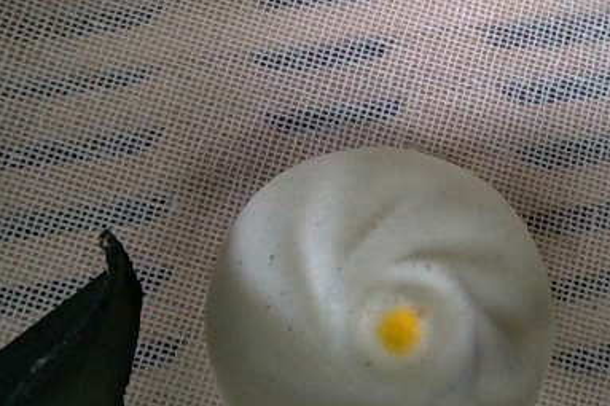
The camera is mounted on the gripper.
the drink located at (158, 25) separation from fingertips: Can't see any drink
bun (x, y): (379, 322)
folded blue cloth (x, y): Not visible
